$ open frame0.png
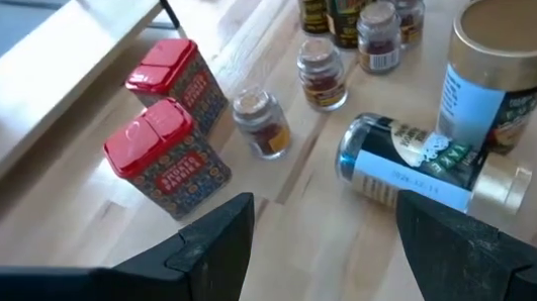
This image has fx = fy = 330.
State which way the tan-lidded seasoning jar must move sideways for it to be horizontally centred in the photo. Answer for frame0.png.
left

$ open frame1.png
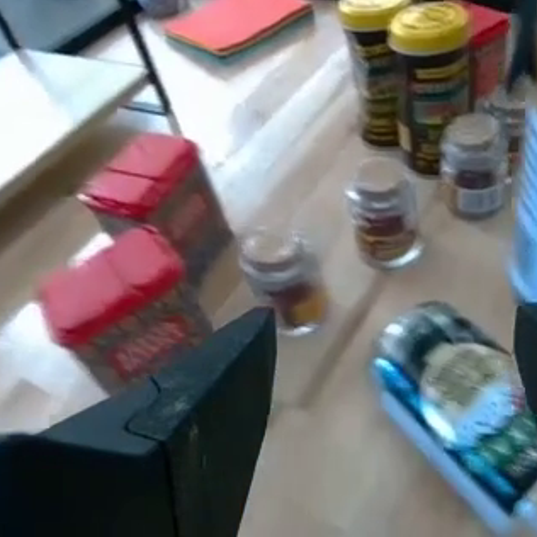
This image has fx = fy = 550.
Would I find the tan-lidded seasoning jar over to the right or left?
right

